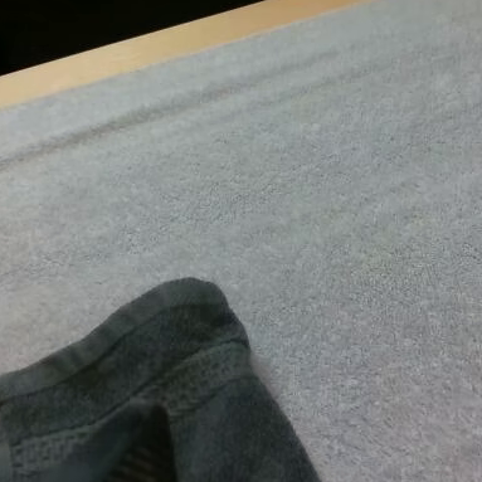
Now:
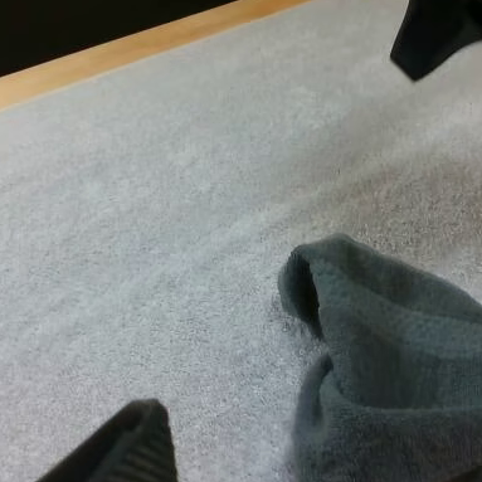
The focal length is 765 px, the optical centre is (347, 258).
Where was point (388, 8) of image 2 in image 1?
out of view
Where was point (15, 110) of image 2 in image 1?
[377, 2]
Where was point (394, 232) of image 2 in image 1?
out of view
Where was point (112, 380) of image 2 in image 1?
[443, 267]
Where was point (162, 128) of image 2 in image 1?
out of view
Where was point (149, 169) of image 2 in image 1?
out of view
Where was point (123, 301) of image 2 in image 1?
[462, 192]
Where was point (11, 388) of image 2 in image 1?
[347, 258]
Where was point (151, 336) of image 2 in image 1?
out of view
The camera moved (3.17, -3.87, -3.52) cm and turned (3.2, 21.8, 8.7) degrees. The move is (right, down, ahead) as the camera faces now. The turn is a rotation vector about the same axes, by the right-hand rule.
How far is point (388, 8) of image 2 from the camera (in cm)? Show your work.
Match in image 1: out of view, so can't triangulate
Estimated depth ≈ 83.8 cm
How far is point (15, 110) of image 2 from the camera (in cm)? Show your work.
Match in image 1: (377, 2)
Lens distortion: small
With the camera's turn undone = (377, 2) rotated by (-3.2, -21.8, -8.7) degrees = (39, 54)
Parallax in y = 54 - 110 = -56 px
Pixels from centre = 54 - 258 = -204 px
Depth = (focal length * move down - pixels from centre * move ahead) / parallax = (765 * (-3.87) - (-204) * (-3.52)) / (-56) = (-2960.55 - 718.08) / (-56) = -3678.63 / (-56) = 65.7 cm
